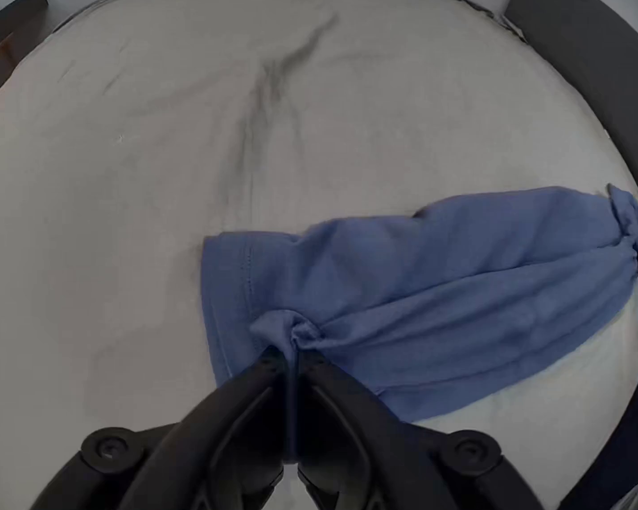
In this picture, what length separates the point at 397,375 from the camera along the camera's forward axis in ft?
0.423

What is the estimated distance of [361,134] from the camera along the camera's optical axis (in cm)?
16.3

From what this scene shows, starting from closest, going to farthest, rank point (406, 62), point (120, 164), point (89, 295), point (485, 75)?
point (89, 295) → point (120, 164) → point (406, 62) → point (485, 75)

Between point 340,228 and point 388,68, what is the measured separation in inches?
7.82

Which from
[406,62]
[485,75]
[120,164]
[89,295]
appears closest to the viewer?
[89,295]

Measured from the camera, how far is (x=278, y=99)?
0.164 m

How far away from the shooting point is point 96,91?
0.151 metres

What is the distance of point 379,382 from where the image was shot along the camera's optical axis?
0.411 ft

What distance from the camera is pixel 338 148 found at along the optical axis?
15.5 centimetres

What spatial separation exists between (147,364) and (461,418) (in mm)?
189

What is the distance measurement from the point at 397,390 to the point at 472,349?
0.180 feet

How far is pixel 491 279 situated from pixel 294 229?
0.418 feet

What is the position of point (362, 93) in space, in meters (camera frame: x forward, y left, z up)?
(0.181, -0.039, 0.133)

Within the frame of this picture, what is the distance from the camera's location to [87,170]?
123mm

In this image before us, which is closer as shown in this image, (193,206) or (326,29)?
(193,206)

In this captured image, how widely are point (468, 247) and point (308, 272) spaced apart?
9.9cm

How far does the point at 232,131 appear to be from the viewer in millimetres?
148

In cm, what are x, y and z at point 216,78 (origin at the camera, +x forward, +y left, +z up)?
(16.8, 8.3, 15.0)

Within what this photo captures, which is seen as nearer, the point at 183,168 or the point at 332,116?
the point at 183,168

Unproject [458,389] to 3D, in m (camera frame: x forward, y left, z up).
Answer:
(0.134, -0.091, -0.087)

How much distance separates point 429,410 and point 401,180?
5.73 inches

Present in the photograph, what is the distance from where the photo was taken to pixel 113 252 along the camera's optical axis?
0.111 m

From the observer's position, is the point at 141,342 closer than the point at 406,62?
Yes
